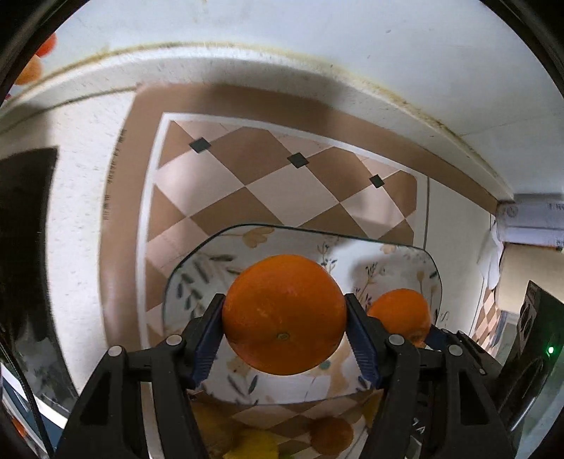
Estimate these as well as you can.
[INFO] less depth (the spot at pixel (435,270) vs the spot at pixel (307,58)): the spot at pixel (307,58)
[INFO] the spot at pixel (228,70) depth: 130 mm
[INFO] distance camera to the spot at pixel (407,125): 171 mm
[INFO] the spot at pixel (436,220) depth from viewpoint: 217 mm
[INFO] estimated depth of the spot at pixel (229,139): 158 mm
[INFO] the spot at pixel (299,65) distance from lens: 125 mm
[INFO] spatial distance the spot at pixel (307,58) to the spot at pixel (229,139): 92 mm
